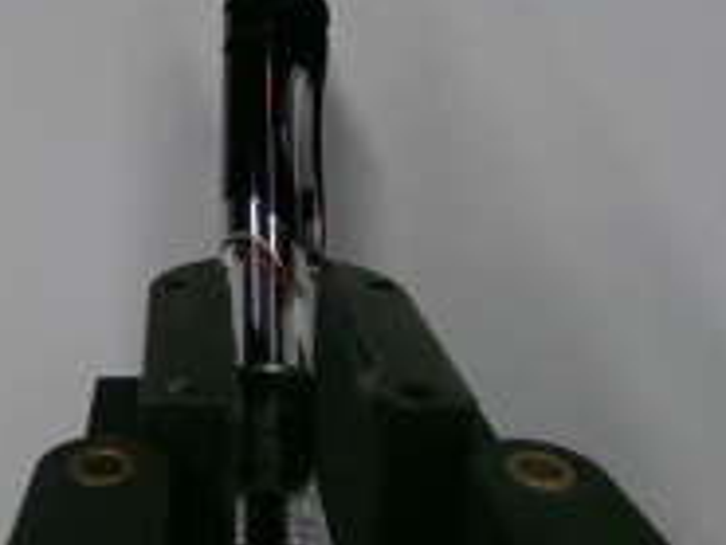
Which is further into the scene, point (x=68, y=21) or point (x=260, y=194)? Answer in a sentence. The more distant is point (x=68, y=21).
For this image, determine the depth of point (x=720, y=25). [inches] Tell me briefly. Around 6.9 inches.
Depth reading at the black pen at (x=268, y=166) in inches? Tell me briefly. Around 4.2 inches.
